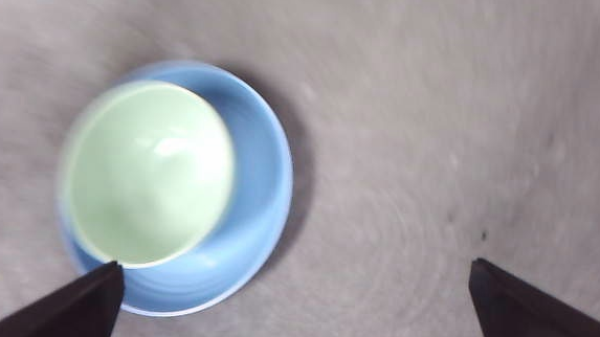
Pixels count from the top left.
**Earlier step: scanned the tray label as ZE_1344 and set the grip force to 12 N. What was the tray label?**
The tray label was ZE_1344.

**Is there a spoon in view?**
No, there is no spoon in view.

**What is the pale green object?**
It is a round bowl or cup.

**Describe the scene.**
A pale green bowl or cup rests on a round blue dish at the left, on a grey-brown surface. The rest of the surface is mostly bare, with a few small dark marks. Two dark gripper fingers show at the bottom corners, and the image is a little blurry.

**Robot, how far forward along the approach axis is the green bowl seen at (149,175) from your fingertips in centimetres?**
~26.0 cm

